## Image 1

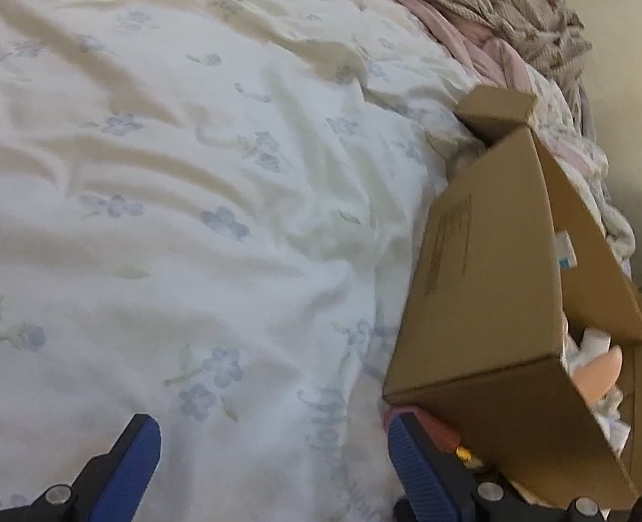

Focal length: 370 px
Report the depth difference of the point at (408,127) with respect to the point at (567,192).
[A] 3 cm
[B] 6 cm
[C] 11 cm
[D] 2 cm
[B] 6 cm
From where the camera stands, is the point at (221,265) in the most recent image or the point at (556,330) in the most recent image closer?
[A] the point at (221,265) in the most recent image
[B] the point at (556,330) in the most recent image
[B] the point at (556,330) in the most recent image
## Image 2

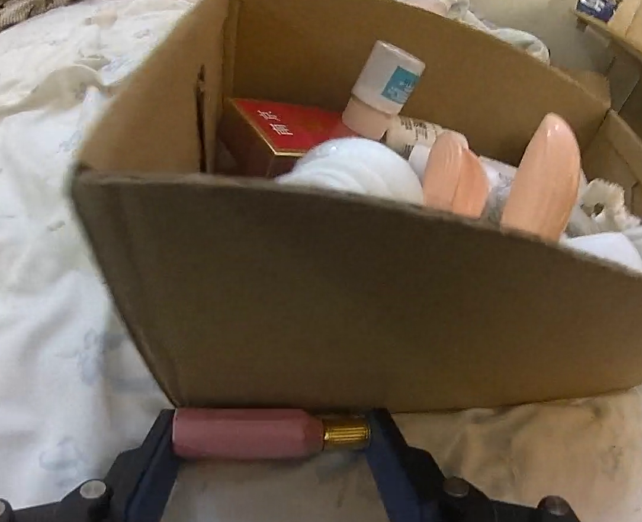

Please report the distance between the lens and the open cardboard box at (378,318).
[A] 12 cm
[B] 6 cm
[B] 6 cm
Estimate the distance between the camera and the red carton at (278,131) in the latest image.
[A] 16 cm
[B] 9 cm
[A] 16 cm
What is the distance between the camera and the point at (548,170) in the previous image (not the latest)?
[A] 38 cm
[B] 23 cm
[B] 23 cm
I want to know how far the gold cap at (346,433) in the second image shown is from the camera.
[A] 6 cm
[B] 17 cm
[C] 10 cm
[C] 10 cm
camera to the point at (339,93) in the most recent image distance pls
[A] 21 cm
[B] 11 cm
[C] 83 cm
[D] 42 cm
[A] 21 cm
